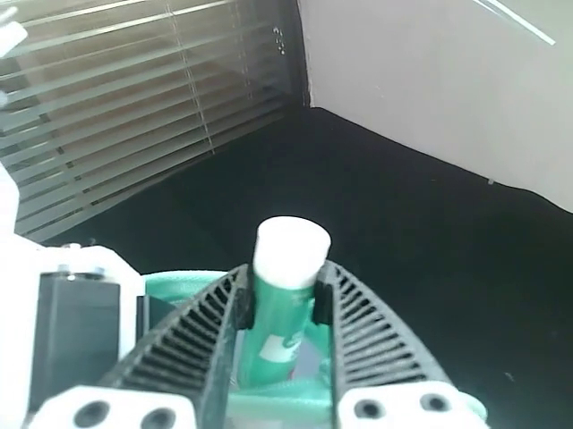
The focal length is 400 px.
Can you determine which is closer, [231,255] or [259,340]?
[259,340]

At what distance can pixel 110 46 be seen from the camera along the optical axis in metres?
0.506

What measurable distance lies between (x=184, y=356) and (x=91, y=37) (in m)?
0.518

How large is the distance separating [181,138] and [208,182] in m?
0.088

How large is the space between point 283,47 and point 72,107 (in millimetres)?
331

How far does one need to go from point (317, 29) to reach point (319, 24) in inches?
0.43

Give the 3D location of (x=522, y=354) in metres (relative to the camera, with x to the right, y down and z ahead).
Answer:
(0.193, 0.119, 0.345)

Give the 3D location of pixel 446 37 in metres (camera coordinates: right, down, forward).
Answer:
(0.169, -0.200, 0.456)

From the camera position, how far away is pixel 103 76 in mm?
518

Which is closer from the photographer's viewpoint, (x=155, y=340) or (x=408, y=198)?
(x=155, y=340)

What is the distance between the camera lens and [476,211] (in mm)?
484

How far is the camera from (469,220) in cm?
47.3

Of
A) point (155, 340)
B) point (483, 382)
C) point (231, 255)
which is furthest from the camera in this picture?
point (231, 255)

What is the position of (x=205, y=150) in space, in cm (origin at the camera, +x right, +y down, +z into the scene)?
(-14.7, -10.4, 65.5)

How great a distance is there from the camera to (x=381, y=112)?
0.613 m

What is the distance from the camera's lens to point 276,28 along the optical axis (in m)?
0.638

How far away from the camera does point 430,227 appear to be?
18.63 inches

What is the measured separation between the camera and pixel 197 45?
572mm

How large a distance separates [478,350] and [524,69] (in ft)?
0.911

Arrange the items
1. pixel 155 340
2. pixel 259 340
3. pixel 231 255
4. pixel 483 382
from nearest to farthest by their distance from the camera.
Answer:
1. pixel 155 340
2. pixel 259 340
3. pixel 483 382
4. pixel 231 255

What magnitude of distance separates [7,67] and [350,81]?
45.0cm

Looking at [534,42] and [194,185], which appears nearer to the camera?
[534,42]

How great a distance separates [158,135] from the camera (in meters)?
0.597
